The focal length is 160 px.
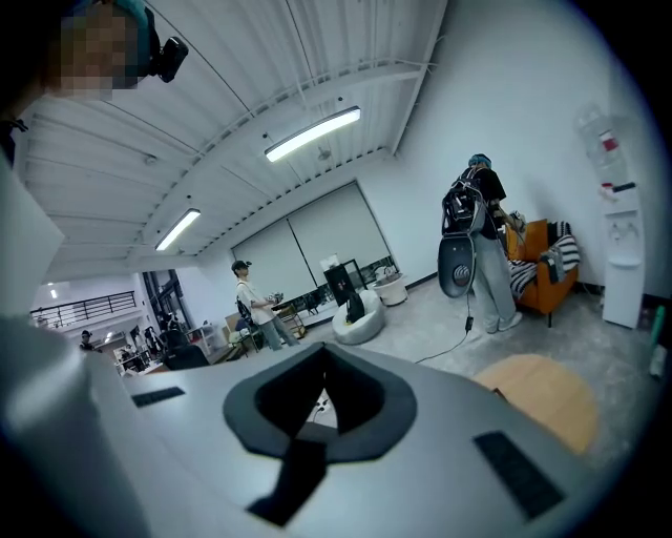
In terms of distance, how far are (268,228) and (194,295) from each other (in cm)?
287.1

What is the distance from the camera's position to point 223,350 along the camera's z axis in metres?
3.08

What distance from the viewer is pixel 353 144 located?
87.00 inches

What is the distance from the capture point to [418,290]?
98.18 inches

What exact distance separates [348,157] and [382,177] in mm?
755

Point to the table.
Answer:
(546, 405)

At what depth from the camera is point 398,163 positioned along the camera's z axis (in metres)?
2.63

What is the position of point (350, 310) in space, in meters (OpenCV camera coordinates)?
(0.265, 0.565, 2.039)

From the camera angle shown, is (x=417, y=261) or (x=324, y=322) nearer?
(x=417, y=261)

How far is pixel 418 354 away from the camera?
3.852 ft

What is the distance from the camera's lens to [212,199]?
1.97 meters

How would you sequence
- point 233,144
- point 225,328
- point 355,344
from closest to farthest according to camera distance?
point 233,144, point 355,344, point 225,328

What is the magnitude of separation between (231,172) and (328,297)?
8.761 ft

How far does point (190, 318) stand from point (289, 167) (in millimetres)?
4787

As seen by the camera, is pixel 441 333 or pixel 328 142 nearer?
pixel 441 333

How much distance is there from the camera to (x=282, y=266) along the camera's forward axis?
330.0 centimetres

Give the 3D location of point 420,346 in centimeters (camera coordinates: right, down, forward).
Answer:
(83.2, 72.4, 126.2)

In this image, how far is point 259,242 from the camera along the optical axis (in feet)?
10.96
